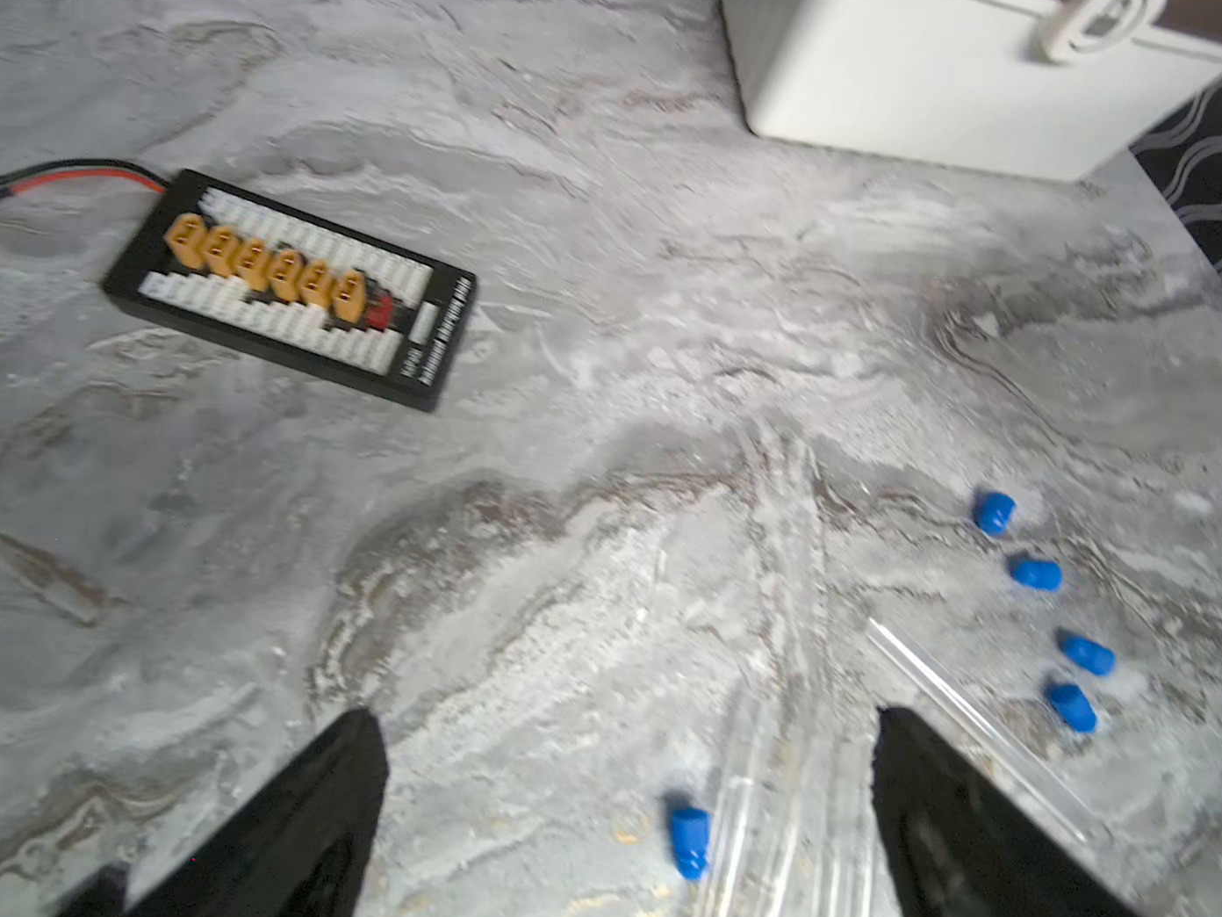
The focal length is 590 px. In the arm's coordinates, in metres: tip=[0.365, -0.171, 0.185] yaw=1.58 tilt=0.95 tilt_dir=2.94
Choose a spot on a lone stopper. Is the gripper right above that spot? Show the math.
Lone stopper: pixel (687, 830)
Spot straight below the gripper: (517, 732)
Offset right in the picture ≈ 0.071 m
Offset up in the picture ≈ -0.034 m
Picture right, in the arm's axes = (cos(yaw), sin(yaw)) = (cos(1.58), sin(1.58)) = (-0.009, 1.000)
Picture up, in the arm's axes = (-sin(yaw), cos(yaw)) = (-1.000, -0.009)
Move = offset right · picture right + offset up · picture up = 0.071 · (-0.009, 1.000) + (-0.034) · (-1.000, -0.009) = (0.033, 0.071) m
New position = tip + move = (0.365, -0.171) + (0.033, 0.071) = (0.398, -0.100) m
Distance to move = √(0.033² + 0.071²) = 0.078 m
Lined up (within 0.02 m)? 0.078 ≥ 0.02, so no
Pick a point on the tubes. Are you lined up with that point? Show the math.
Tubes: pixel (788, 830)
Spot straight below the gripper: (517, 732)
Offset right in the picture ≈ 0.122 m
Offset up in the picture ≈ -0.037 m
Picture right, in the arm's axes = (cos(yaw), sin(yaw)) = (cos(1.58), sin(1.58)) = (-0.009, 1.000)
Picture up, in the arm's axes = (-sin(yaw), cos(yaw)) = (-1.000, -0.009)
Move = offset right · picture right + offset up · picture up = 0.122 · (-0.009, 1.000) + (-0.037) · (-1.000, -0.009) = (0.036, 0.122) m
New position = tip + move = (0.365, -0.171) + (0.036, 0.122) = (0.401, -0.049) m
Distance to move = √(0.036² + 0.122²) = 0.127 m
Lined up (within 0.02 m)? 0.127 ≥ 0.02, so no
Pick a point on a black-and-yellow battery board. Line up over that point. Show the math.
Black-and-yellow battery board: pixel (290, 288)
Spot straight below the gripper: (517, 732)
Offset right in the picture ≈ -0.117 m
Offset up in the picture ≈ 0.168 m
Picture right, in the arm's axes = (cos(yaw), sin(yaw)) = (cos(1.58), sin(1.58)) = (-0.009, 1.000)
Picture up, in the arm's axes = (-sin(yaw), cos(yaw)) = (-1.000, -0.009)
Move = offset right · picture right + offset up · picture up = -0.117 · (-0.009, 1.000) + 0.168 · (-1.000, -0.009) = (-0.167, -0.119) m
New position = tip + move = (0.365, -0.171) + (-0.167, -0.119) = (0.198, -0.290) m
Distance to move = √((-0.167)² + (-0.119)²) = 0.205 m
Lined up before the move (within 0.02 m)? 0.205 ≥ 0.02, so no
